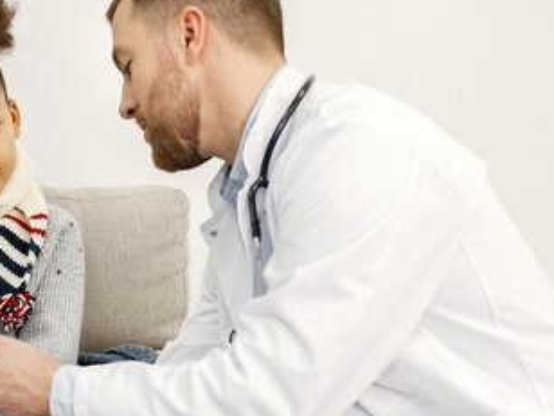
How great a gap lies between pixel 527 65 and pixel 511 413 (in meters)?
1.52

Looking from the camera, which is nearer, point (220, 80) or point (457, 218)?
point (457, 218)

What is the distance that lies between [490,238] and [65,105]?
53.2 inches

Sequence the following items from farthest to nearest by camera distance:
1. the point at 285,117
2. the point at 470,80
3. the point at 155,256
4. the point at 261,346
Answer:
the point at 470,80 → the point at 155,256 → the point at 285,117 → the point at 261,346

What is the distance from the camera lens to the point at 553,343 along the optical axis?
3.97 feet

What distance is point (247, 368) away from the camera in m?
1.12

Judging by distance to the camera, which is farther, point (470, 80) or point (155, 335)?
point (470, 80)

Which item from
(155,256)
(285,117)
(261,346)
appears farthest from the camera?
(155,256)

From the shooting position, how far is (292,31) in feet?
7.98

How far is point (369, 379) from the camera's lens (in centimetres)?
116

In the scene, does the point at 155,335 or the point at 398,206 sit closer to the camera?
the point at 398,206

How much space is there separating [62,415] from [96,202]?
93 cm

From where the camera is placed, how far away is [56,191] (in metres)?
2.09

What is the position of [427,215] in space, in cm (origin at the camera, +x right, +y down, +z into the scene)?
(17, 1, 116)

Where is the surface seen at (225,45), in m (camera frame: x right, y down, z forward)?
(-0.07, -0.22, 1.41)

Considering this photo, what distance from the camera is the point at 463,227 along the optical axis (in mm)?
1187

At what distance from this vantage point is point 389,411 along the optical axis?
120 cm

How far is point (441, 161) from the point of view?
119cm

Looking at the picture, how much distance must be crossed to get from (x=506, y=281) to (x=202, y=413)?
0.39 meters

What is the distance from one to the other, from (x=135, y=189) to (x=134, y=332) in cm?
30

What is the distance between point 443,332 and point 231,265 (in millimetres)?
369

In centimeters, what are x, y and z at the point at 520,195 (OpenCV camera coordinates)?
(59, -3, 252)

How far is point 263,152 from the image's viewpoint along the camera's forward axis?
1.35 m
